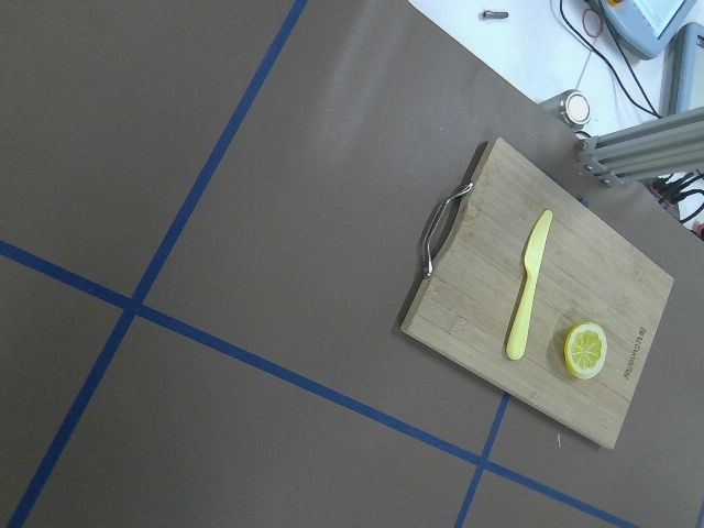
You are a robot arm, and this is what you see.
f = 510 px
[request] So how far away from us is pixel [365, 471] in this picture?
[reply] Roughly 51.3 cm
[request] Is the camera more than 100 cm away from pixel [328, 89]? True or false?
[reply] False
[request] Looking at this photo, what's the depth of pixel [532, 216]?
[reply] Roughly 58.2 cm
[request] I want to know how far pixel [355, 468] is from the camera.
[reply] Roughly 50.9 cm
